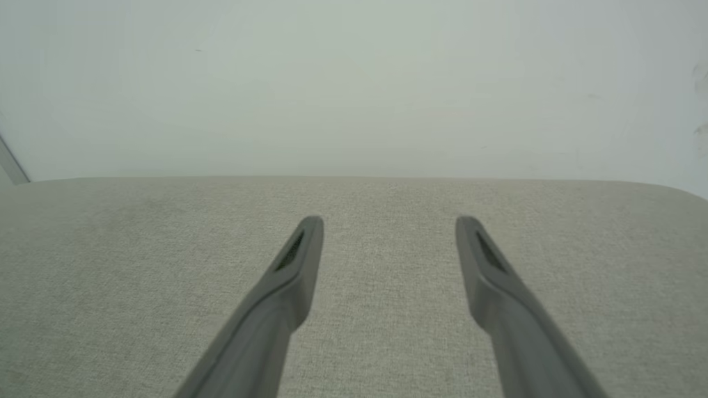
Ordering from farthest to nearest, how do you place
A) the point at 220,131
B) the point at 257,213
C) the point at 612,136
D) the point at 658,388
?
the point at 220,131 → the point at 612,136 → the point at 257,213 → the point at 658,388

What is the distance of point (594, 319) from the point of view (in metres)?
0.236

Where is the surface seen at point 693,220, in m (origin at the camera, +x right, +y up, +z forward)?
(0.375, -0.023, 0.334)

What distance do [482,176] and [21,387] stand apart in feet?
2.068

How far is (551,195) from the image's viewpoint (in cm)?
39.4

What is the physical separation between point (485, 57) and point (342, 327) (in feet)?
1.531

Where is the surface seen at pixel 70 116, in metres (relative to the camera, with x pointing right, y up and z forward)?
(-0.580, 0.169, 0.733)

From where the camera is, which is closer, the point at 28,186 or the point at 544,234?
the point at 544,234

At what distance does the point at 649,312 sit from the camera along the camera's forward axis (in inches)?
9.25

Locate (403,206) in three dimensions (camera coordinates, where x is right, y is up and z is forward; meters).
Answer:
(0.058, -0.008, 0.393)

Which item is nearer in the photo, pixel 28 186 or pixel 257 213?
pixel 257 213

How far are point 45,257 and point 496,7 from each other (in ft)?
2.113

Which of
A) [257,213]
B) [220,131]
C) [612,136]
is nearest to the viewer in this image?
[257,213]

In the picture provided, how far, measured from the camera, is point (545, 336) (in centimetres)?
6.3

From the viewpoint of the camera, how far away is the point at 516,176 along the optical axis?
60.4cm

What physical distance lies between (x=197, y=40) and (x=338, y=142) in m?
0.291

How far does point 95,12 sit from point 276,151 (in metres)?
0.379

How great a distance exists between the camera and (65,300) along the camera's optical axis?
12.25 inches

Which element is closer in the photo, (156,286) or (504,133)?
(156,286)

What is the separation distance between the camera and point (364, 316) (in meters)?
0.260

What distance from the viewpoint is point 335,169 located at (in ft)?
2.199

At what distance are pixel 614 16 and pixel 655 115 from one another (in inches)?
7.11

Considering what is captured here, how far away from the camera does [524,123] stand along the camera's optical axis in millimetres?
556
